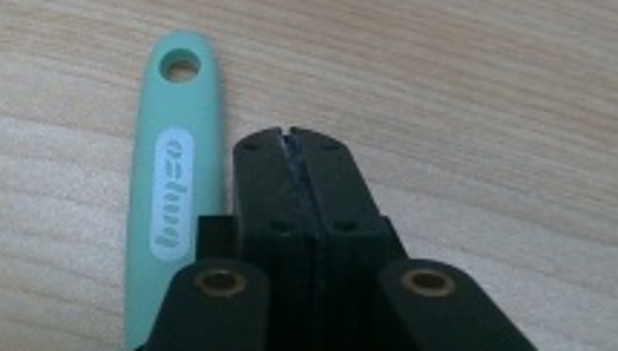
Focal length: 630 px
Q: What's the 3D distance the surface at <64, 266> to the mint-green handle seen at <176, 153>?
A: 3.0 cm
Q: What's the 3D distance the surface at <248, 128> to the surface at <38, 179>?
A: 4.3 cm
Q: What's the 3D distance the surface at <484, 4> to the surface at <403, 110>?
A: 3.1 cm
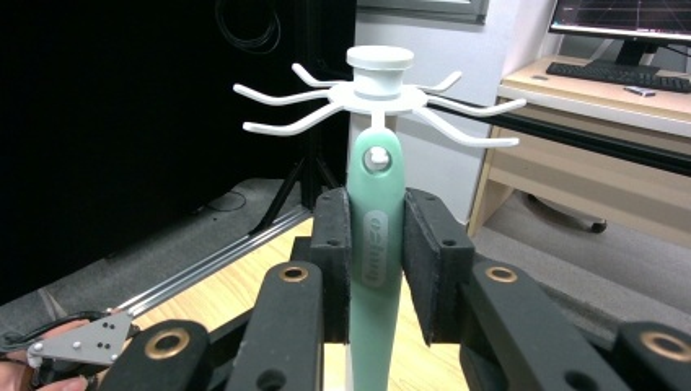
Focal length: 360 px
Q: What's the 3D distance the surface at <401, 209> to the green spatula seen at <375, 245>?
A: 1.3 cm
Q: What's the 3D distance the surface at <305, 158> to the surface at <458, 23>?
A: 85.3 cm
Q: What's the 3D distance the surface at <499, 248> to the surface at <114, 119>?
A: 165.3 cm
